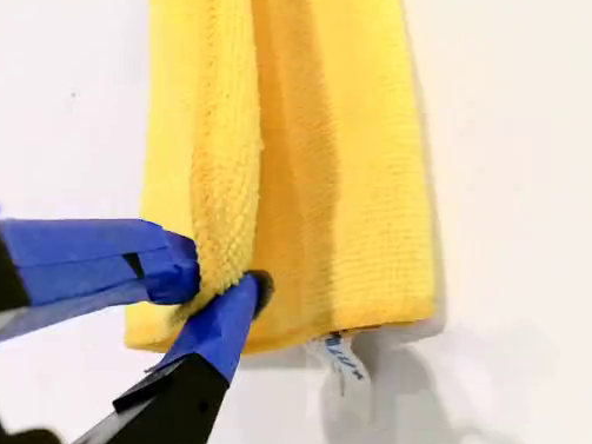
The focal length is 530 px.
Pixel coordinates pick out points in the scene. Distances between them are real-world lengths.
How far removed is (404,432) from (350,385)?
2.4 cm

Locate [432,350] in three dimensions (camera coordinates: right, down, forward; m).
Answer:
(0.043, 0.041, 0.170)

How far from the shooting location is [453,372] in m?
0.164

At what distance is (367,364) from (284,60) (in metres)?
0.116

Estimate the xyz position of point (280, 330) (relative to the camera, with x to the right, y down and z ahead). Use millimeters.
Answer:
(-5, 38, 185)

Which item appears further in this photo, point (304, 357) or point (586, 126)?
point (304, 357)

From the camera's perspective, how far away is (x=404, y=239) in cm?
15.7

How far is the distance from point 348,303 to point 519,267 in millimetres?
49

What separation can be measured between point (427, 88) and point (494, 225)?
1.95 inches

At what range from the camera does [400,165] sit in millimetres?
160

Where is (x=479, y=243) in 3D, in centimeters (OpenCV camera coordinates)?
(5.5, 0.6, 16.0)

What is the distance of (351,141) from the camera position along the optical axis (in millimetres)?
168

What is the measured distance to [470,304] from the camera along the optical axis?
0.527 ft

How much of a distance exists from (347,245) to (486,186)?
45mm

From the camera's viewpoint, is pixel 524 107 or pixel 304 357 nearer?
pixel 524 107

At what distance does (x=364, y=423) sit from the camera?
0.190 metres

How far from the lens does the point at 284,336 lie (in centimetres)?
18.4

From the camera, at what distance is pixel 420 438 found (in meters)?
0.172

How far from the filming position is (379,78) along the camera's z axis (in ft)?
0.555

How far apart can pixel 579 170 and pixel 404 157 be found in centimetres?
4.7
